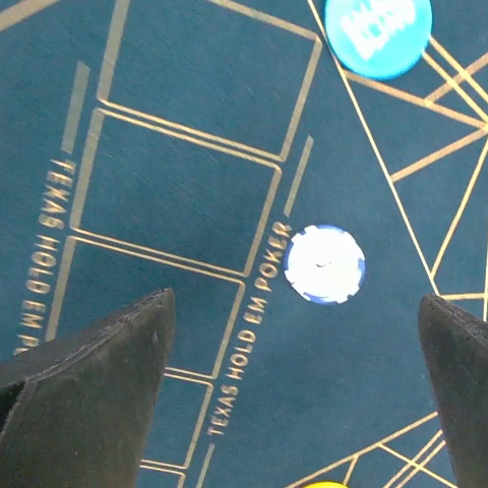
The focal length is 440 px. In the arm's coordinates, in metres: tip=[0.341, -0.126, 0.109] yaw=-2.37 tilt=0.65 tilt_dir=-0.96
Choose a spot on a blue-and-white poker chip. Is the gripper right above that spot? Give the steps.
Blue-and-white poker chip: pixel (325, 259)
Where the gripper would land: (277, 244)
Gap right in the image ≈ 0.026 m
Gap up in the image ≈ -0.009 m
Image right, in the arm's axes = (cos(yaw), sin(yaw)) = (cos(-2.37), sin(-2.37)) = (-0.717, -0.697)
Image up, in the arm's axes = (-sin(yaw), cos(yaw)) = (0.697, -0.717)
Move = gap right · image right + gap up · image up = 0.026 · (-0.717, -0.697) + (-0.009) · (0.697, -0.717) = (-0.025, -0.012) m
New position = tip + move = (0.341, -0.126) + (-0.025, -0.012) = (0.316, -0.138) m
Length of the move = √((-0.025)² + (-0.012)²) = 0.028 m
Lined up (within 0.02 m)? 0.028 ≥ 0.02, so no
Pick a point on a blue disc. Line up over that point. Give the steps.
Blue disc: pixel (379, 29)
Where the gripper would land: (277, 244)
Gap right in the image ≈ 0.048 m
Gap up in the image ≈ 0.102 m
Image right, in the arm's axes = (cos(yaw), sin(yaw)) = (cos(-2.37), sin(-2.37)) = (-0.717, -0.697)
Image up, in the arm's axes = (-sin(yaw), cos(yaw)) = (0.697, -0.717)
Move = gap right · image right + gap up · image up = 0.048 · (-0.717, -0.697) + 0.102 · (0.697, -0.717) = (0.037, -0.107) m
New position = tip + move = (0.341, -0.126) + (0.037, -0.107) = (0.378, -0.233) m
Length of the move = √(0.037² + (-0.107)²) = 0.113 m
Already lined up (within 0.02 m)? 0.113 ≥ 0.02, so no
